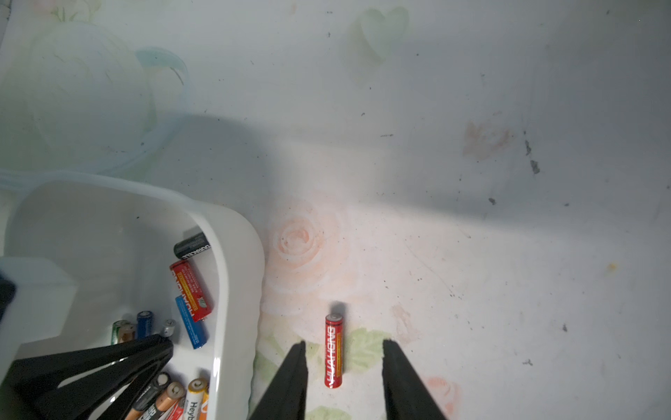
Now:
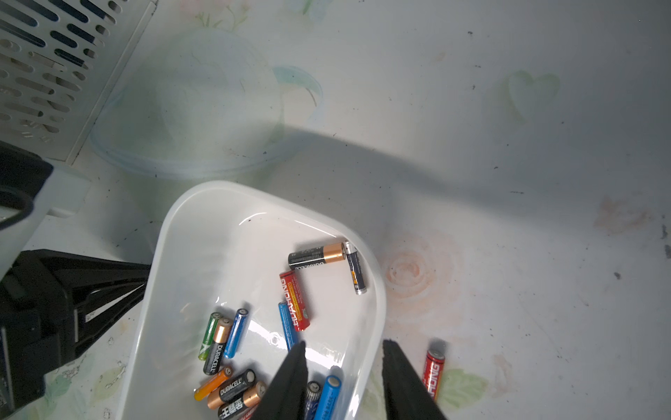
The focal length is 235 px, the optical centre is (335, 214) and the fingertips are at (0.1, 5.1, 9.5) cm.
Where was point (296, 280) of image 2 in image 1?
[188, 270]
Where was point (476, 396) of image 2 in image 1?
[382, 352]
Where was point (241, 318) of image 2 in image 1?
[143, 321]
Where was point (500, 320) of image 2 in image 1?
[392, 270]
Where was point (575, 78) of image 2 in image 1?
[421, 7]
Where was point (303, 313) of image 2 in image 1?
[200, 302]
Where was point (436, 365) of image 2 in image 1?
[332, 328]
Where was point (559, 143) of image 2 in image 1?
[417, 77]
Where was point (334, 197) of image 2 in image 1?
[214, 177]
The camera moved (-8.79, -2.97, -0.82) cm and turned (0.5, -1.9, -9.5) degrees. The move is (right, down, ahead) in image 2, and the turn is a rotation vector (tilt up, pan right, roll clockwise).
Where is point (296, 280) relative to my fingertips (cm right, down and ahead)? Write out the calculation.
Match in image 1: (188, 270)
Lens distortion: small
Without the rotation = (188, 270) rotated by (-0.5, 1.9, 9.5) degrees = (191, 247)
Shift in x = 191 - 296 = -105 px
Pixels from centre = 191 - 335 = -144 px
Depth = (focal length · move right - pixels from centre · move ahead) / shift = (235 · (-8.79) - (-144) · (-0.82)) / (-105) = (-2065.65 - 118.08) / (-105) = -2183.73 / (-105) = 20.8 cm
Right of the camera ≈ -3.5 cm
Down from the camera ≈ 5.5 cm
From the fingertips = (right, down, depth) - fingertips = (-3.5, 5.5, 20.8) - (0.1, 5.1, 9.5) = (-3.6, 0.4, 11.3) cm
Would closing now pinch that exact spot? no
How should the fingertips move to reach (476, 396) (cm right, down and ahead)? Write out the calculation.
Match in image 1: (382, 352)
Lens distortion: small
Without the rotation = (382, 352) rotated by (-0.5, 1.9, 9.5) degrees = (366, 362)
Shift in x = 366 - 476 = -110 px
Pixels from centre = 366 - 335 = 31 px
Depth = (focal length · move right - pixels from centre · move ahead) / shift = (235 · (-8.79) - 31 · (-0.82)) / (-110) = (-2065.65 - (-25.42)) / (-110) = -2040.23 / (-110) = 18.5 cm
Right of the camera ≈ 11.1 cm
Down from the camera ≈ 13.3 cm
From the fingertips = (right, down, depth) - fingertips = (11.1, 13.3, 18.5) - (0.1, 5.1, 9.5) = (11.0, 8.2, 9.0) cm
Would closing now pinch that exact spot? no
